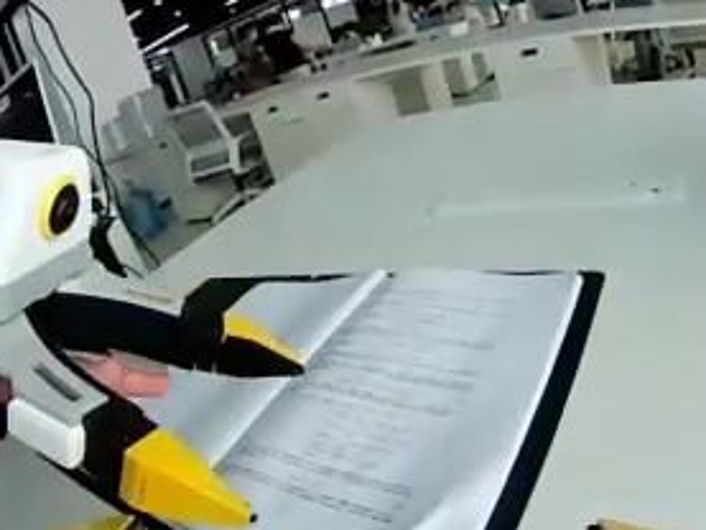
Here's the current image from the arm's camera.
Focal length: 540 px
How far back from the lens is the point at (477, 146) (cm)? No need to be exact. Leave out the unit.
84
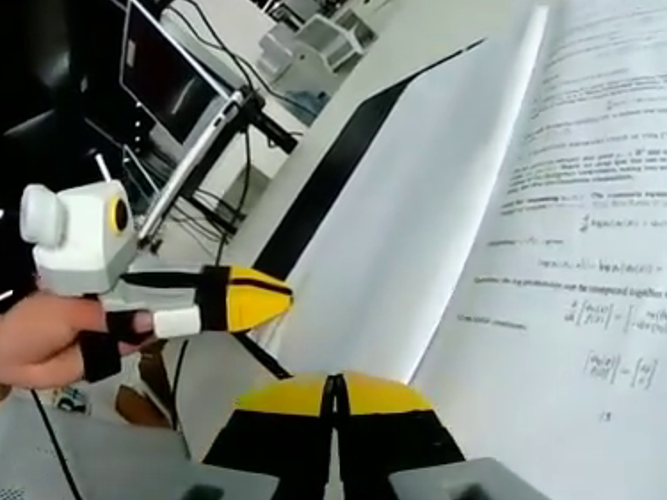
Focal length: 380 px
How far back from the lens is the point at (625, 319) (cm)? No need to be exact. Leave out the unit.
8
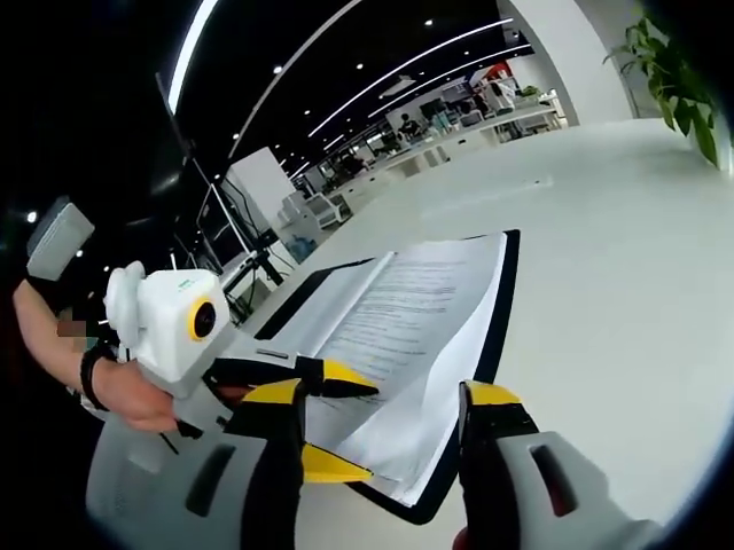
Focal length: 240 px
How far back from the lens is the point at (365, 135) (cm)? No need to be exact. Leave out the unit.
510
